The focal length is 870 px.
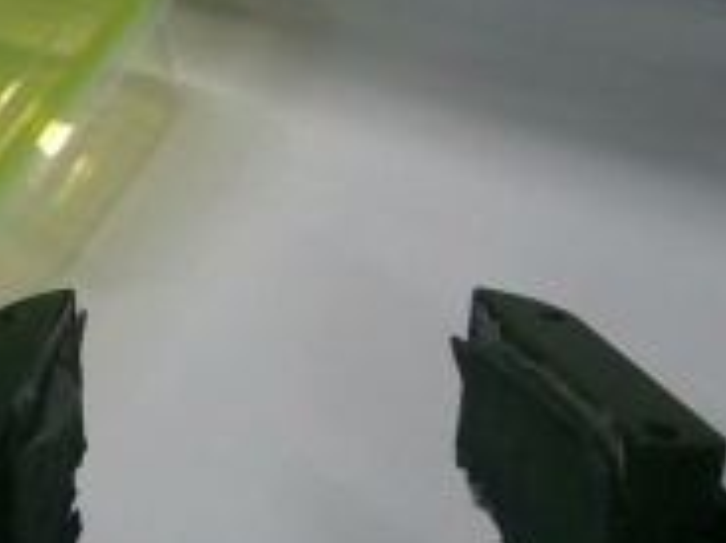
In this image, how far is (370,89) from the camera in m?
0.241

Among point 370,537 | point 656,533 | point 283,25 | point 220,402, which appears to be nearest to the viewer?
point 656,533

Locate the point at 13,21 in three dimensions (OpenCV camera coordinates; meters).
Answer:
(-0.100, -0.073, 0.238)

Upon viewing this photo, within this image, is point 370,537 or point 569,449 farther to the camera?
point 370,537

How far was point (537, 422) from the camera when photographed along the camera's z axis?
0.290ft

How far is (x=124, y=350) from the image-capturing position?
0.719 feet

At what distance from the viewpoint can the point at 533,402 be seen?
89mm

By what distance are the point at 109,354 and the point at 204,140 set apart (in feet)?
0.233

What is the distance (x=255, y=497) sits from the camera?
0.612 feet

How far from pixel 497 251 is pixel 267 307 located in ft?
0.182

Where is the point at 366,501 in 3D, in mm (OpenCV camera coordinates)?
(0, 48, 179)

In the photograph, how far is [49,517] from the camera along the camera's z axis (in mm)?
76

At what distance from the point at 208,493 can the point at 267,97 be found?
0.119m

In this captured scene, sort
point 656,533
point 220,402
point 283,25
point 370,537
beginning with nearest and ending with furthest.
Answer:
point 656,533 < point 370,537 < point 220,402 < point 283,25

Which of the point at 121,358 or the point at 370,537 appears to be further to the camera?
the point at 121,358

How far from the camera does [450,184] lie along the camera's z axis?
21.7 cm

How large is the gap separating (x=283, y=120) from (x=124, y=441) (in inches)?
3.96

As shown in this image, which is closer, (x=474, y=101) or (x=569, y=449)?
(x=569, y=449)

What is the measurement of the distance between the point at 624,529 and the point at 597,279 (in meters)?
0.121

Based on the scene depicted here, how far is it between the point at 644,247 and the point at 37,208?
173 mm

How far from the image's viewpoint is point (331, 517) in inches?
7.07

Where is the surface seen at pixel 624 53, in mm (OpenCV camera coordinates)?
(60, -51, 221)

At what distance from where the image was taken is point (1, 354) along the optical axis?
0.081m
